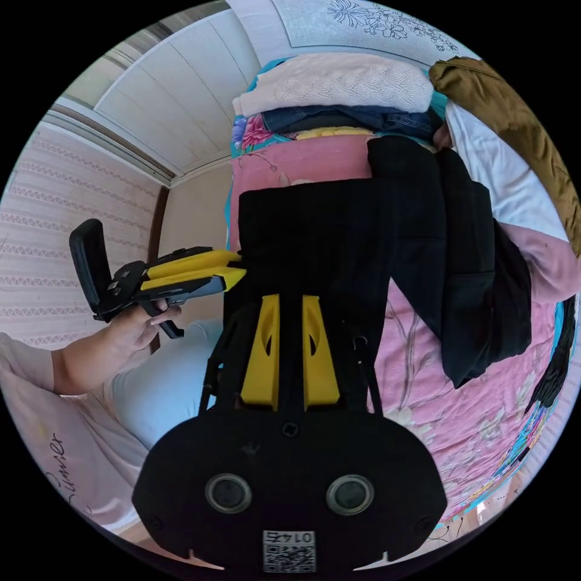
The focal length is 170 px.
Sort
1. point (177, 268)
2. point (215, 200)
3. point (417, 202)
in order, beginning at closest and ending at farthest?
point (417, 202), point (177, 268), point (215, 200)

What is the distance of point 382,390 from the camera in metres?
0.174

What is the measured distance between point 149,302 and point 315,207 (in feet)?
0.643

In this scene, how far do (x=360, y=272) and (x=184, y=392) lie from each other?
0.340 metres

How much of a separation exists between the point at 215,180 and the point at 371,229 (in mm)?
1196

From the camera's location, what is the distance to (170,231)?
98.6 cm

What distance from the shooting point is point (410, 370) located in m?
0.164

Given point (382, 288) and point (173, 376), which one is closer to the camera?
point (382, 288)

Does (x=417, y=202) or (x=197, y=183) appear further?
(x=197, y=183)

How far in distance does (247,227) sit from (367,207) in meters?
0.133

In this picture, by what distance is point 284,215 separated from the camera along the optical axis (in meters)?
0.168

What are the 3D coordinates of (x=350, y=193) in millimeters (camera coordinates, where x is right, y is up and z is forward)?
(58, 100, 140)

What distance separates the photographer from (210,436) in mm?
40

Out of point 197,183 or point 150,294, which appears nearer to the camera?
point 150,294

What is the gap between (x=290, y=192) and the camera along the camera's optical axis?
0.537 feet

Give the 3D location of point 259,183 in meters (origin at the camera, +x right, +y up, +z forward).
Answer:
(-0.046, 0.163, 0.209)

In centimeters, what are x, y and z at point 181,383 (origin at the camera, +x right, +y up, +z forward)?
(-20.1, -15.9, 24.6)

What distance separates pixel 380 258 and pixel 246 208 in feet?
0.526

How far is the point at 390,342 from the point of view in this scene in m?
0.172

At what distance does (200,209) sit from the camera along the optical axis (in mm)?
933

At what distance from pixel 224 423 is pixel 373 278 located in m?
0.160

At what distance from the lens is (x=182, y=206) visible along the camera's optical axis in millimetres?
966

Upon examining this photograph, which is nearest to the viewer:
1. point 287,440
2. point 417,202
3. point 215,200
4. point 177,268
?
point 287,440
